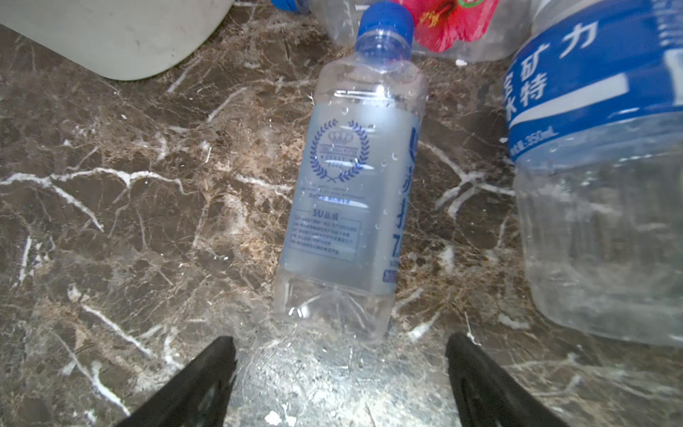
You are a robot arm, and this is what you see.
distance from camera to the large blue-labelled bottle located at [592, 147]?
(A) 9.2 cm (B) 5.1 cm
A

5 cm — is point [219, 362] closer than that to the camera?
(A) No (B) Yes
A

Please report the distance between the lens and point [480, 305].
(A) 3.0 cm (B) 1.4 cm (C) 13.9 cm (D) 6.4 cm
C

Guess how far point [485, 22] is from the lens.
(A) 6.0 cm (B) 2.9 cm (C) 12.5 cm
C

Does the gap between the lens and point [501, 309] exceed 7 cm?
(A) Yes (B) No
A

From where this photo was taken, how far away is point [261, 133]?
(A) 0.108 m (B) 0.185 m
B

